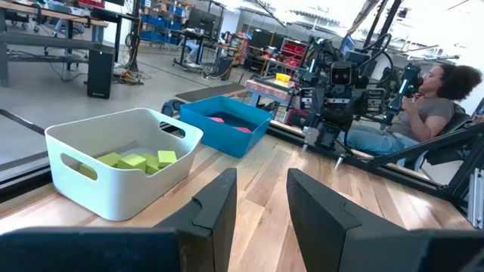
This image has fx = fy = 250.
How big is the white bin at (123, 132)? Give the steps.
Real span ≈ 20.5 cm
Edge pixels: (53, 180), (192, 151)
Apparent span = √((192 − 53)² + (180 − 151)²) = 142 px
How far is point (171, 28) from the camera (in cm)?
485.5
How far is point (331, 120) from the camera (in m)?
0.712
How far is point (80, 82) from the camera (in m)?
3.427
